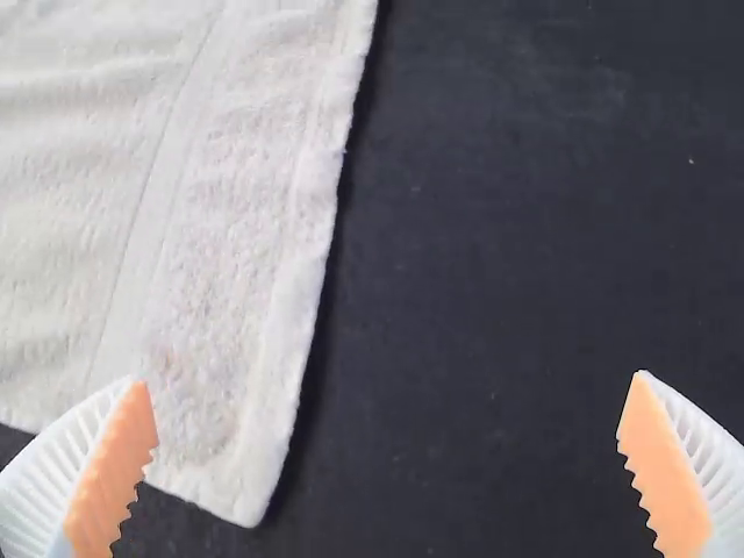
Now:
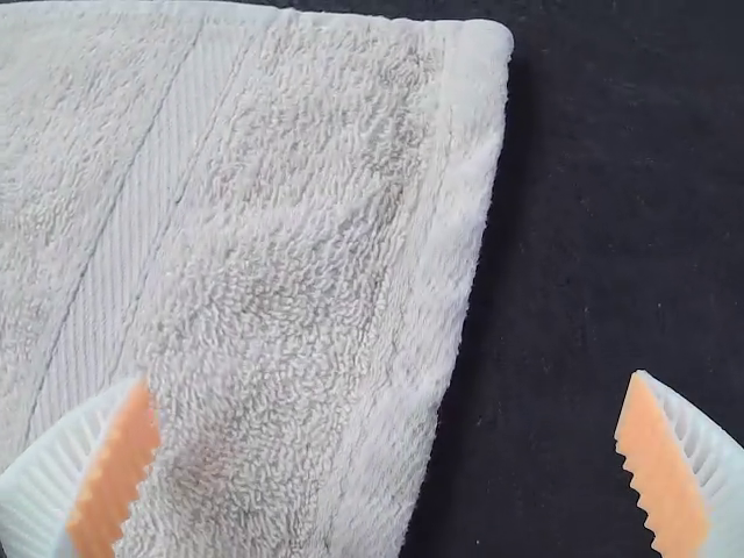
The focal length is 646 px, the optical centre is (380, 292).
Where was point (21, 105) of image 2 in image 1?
out of view
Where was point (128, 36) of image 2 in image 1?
out of view
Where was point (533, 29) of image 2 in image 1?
out of view
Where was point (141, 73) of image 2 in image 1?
out of view
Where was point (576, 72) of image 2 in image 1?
out of view
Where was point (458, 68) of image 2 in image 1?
out of view
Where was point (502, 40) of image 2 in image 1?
out of view
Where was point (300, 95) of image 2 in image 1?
out of view
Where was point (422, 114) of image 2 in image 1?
out of view
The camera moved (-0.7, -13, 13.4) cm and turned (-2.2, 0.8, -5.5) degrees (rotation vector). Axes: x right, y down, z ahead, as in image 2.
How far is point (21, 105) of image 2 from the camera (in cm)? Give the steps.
Same point in image 1: out of view, so can't triangulate
Estimated depth ≈ 15.7 cm
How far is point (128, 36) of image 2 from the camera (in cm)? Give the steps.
Same point in image 1: out of view, so can't triangulate
Estimated depth ≈ 16.1 cm
